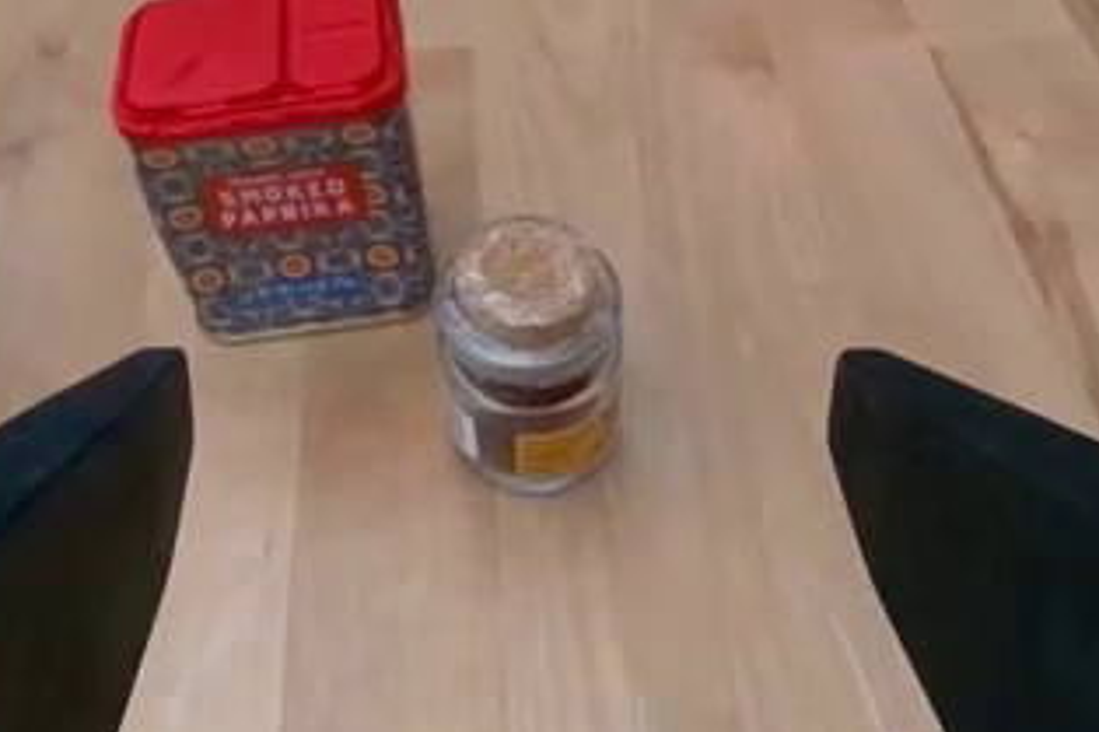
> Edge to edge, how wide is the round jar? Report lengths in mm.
approximately 36 millimeters
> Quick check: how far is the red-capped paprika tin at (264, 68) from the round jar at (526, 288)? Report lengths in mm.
approximately 76 millimeters
